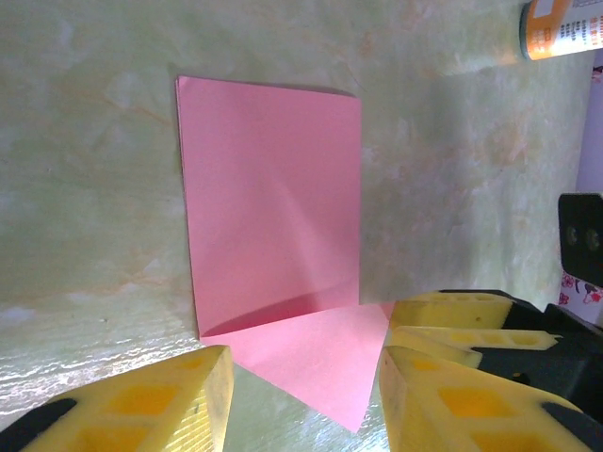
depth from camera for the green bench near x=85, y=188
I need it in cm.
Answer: 11.3 centimeters
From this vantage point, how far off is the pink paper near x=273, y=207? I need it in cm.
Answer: 16.5 centimeters
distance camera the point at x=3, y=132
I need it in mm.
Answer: 98 millimeters
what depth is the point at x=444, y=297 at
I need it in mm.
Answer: 208 millimeters
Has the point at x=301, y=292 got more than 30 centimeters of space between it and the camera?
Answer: Nope
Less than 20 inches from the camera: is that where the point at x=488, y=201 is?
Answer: Yep
